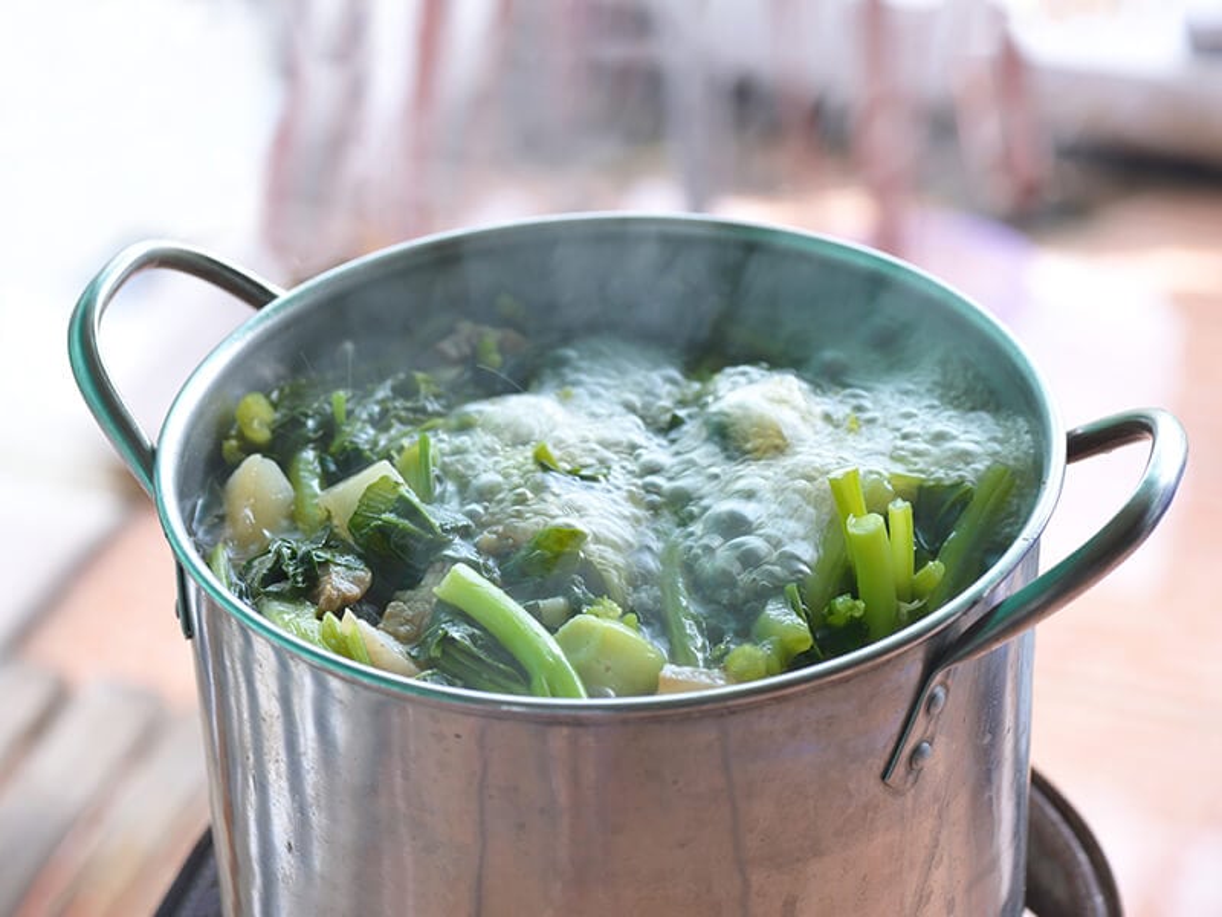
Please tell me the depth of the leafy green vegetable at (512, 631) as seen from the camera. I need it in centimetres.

67.4 centimetres.

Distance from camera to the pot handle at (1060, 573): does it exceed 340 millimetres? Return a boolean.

True

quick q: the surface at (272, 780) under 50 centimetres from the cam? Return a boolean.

False

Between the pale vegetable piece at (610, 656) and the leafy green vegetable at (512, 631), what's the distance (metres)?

0.030 metres.

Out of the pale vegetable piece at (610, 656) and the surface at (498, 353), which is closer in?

The pale vegetable piece at (610, 656).

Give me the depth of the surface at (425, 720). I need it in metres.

0.626 metres.

